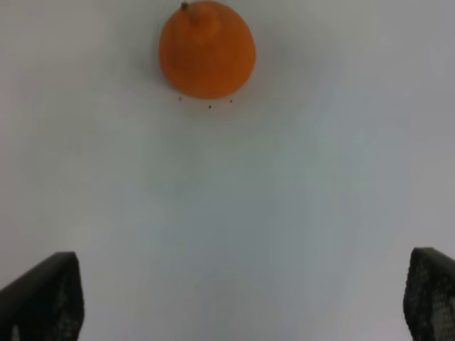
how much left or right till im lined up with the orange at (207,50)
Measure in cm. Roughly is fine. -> left 2 cm
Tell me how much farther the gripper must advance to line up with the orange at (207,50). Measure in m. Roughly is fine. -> around 0.26 m
